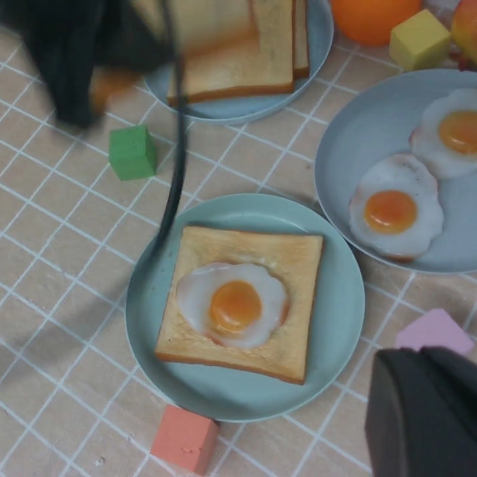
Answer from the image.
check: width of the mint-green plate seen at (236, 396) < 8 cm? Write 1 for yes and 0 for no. 0
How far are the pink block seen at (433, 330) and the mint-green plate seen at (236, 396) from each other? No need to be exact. The distance is about 15 cm.
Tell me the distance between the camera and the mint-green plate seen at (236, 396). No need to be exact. 45 cm or so.
